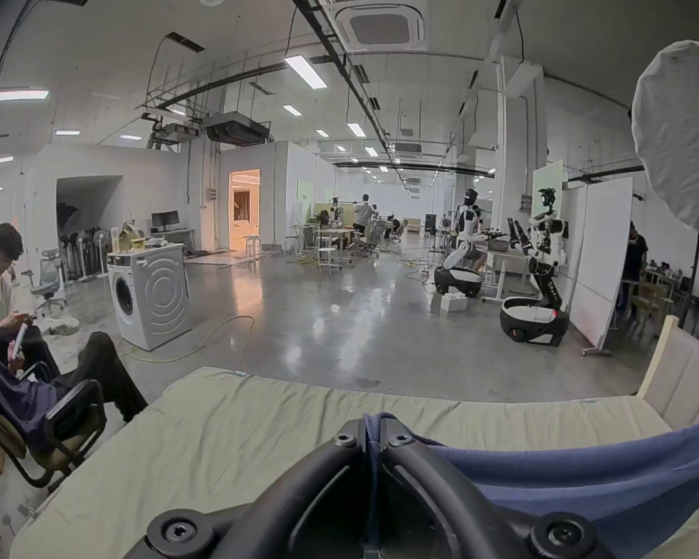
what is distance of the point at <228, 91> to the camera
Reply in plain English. 545 centimeters, roughly.
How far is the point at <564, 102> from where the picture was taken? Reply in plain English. About 417 centimeters from the camera.
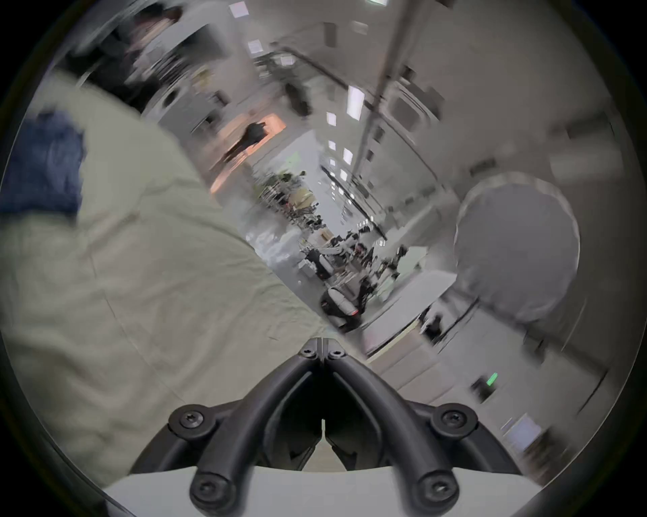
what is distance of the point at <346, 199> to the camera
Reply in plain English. 566 centimeters, roughly.
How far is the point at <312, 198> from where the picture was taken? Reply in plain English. About 564 centimeters from the camera.
